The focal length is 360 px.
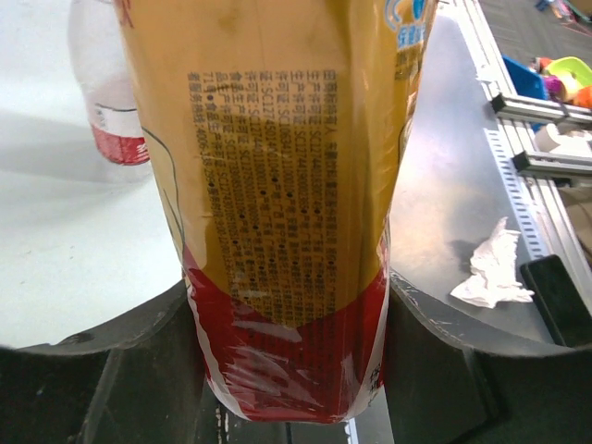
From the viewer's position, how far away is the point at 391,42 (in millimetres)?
64

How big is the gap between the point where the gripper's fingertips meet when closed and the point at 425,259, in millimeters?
365

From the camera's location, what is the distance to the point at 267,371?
10.5cm

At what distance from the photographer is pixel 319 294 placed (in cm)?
9.0

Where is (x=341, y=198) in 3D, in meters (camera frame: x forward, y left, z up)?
(0.078, -0.009, 0.006)

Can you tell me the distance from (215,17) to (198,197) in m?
0.035

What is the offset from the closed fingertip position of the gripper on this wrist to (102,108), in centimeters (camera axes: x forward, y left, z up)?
(12.4, 14.8, 10.6)

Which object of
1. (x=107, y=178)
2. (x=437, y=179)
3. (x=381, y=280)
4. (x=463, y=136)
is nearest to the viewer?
(x=381, y=280)

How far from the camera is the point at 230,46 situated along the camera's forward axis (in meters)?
0.063

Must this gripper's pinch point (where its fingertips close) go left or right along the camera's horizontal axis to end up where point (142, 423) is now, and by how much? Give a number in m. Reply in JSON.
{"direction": "left", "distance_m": 0.030}

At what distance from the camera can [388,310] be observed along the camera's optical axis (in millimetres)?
108

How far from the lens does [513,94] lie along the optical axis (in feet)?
2.114

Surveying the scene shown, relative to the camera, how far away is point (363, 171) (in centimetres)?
7.6

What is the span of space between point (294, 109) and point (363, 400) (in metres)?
0.093

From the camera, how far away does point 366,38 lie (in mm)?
62

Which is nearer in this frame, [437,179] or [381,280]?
[381,280]

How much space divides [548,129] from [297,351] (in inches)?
29.09

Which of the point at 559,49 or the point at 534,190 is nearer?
the point at 534,190

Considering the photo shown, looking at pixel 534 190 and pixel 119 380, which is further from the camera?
pixel 534 190

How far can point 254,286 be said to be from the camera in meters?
0.090

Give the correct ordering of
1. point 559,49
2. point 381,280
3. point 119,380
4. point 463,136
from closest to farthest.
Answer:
point 119,380 → point 381,280 → point 463,136 → point 559,49

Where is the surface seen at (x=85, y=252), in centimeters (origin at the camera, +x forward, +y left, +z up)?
(34.1, 20.3, -2.7)

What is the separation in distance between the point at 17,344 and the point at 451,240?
0.497m

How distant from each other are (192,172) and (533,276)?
0.564 metres

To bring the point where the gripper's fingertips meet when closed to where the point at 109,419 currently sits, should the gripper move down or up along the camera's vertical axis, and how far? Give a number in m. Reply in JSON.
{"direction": "down", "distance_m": 0.017}

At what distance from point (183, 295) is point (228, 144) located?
53mm

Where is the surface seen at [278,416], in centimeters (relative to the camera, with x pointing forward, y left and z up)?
(11.4, 0.6, -6.1)
